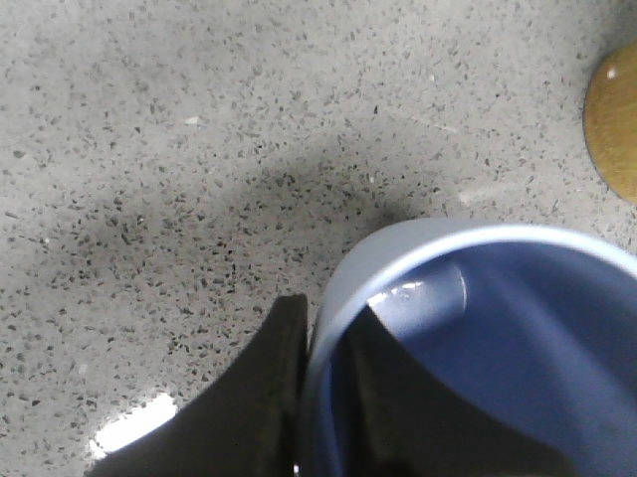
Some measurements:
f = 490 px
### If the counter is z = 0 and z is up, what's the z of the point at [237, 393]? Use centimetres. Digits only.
11.2

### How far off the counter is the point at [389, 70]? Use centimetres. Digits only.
0.0

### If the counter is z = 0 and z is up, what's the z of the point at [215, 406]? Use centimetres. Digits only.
11.5

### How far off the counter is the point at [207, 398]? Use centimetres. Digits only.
11.2

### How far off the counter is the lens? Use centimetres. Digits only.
19.0

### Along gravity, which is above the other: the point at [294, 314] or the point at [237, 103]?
point at [294, 314]

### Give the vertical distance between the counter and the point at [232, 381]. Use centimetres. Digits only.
10.7

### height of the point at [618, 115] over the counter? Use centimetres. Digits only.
1.8

